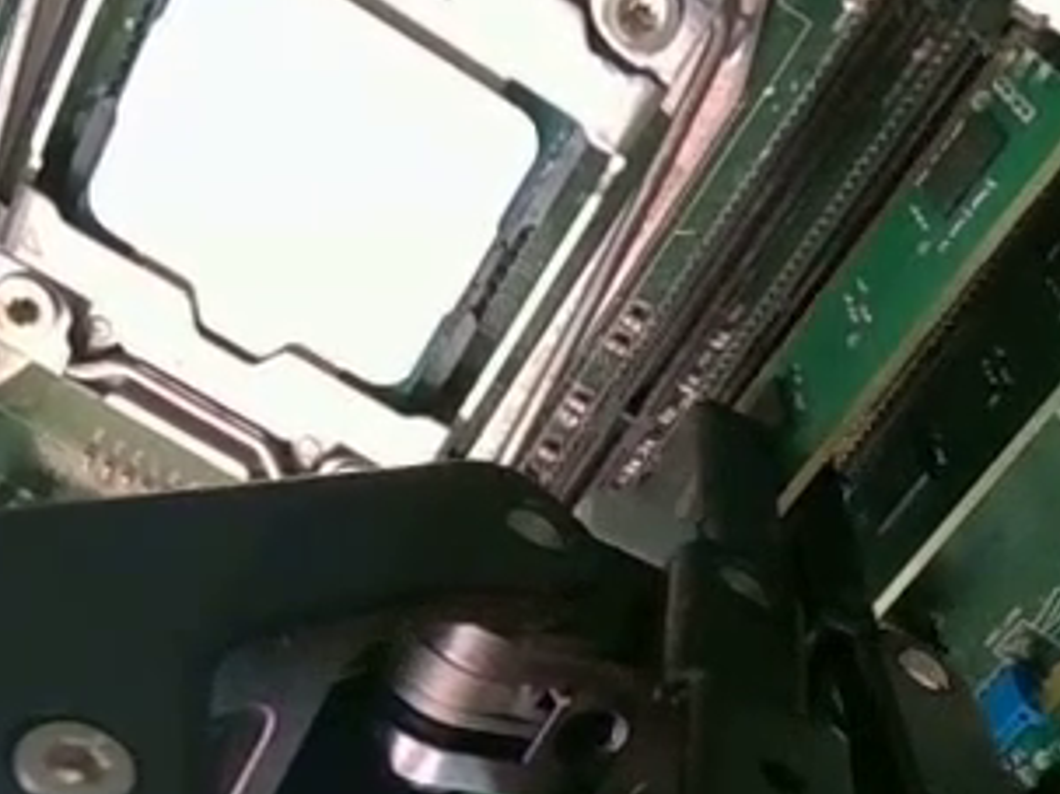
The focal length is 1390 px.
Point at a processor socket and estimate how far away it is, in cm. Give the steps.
Location: (355, 103)
Edges: (23, 14), (652, 229)
Apparent size = √((652 - 23)² + (229 - 14)²) = 665 px
Physical size ≈ 7.5 cm
Depth = focal length · physical size / apparent size = 1390 · 7.5 / 665 = 15.7 cm
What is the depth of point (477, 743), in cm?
11.4
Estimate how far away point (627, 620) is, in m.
0.12
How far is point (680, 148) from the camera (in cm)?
16.0
